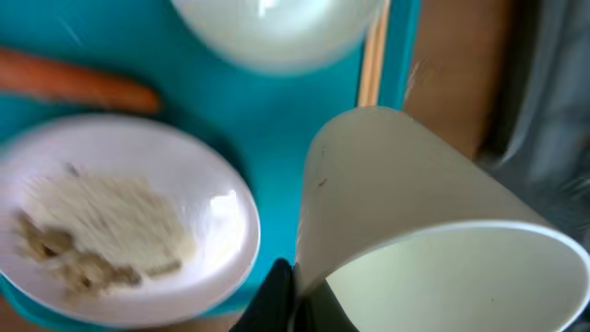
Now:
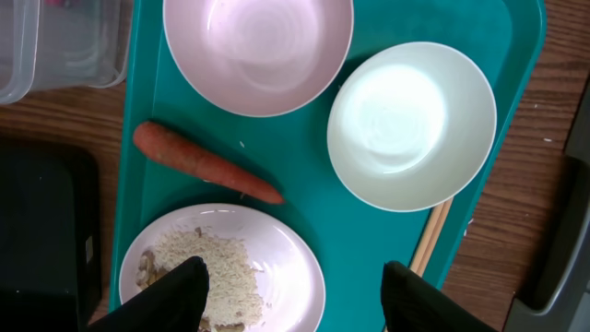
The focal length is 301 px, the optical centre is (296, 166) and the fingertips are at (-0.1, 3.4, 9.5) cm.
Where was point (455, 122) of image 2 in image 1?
out of view
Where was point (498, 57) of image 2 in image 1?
out of view
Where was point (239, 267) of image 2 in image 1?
[140, 198]
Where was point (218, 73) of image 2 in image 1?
out of view
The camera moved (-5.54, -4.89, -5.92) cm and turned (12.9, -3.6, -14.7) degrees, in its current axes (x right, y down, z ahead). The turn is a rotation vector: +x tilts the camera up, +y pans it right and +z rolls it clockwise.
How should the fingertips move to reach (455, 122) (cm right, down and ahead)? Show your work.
Match in image 1: out of view, so can't triangulate
Depth by eye ~ 23.3 cm
Right of the camera ~ 12.5 cm
Down from the camera ~ -3.5 cm
From the fingertips = (right, down, depth) - fingertips = (12.5, -3.5, 23.3) - (-0.1, 3.4, 9.5) = (12.6, -6.9, 13.8) cm
Between the fingers? no
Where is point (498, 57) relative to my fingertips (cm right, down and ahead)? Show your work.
Match in image 1: out of view, so can't triangulate
Depth by eye ~ 24.2 cm
Right of the camera ~ 16.5 cm
Down from the camera ~ -8.9 cm
From the fingertips = (right, down, depth) - fingertips = (16.5, -8.9, 24.2) - (-0.1, 3.4, 9.5) = (16.6, -12.3, 14.7) cm
Between the fingers? no
